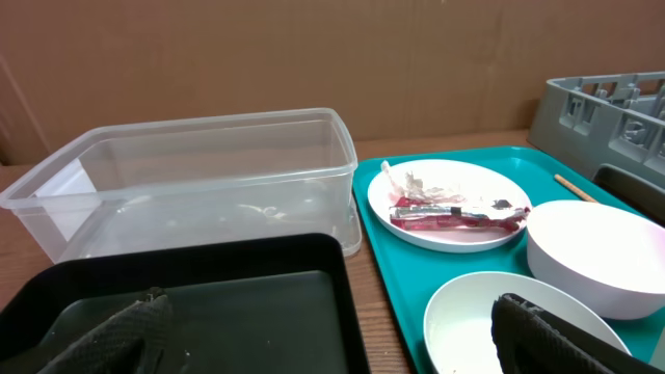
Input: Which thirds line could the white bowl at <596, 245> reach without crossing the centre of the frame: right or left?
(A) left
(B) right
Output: B
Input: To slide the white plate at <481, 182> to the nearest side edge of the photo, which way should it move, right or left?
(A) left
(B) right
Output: B
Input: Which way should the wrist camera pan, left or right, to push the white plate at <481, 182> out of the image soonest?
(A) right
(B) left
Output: B
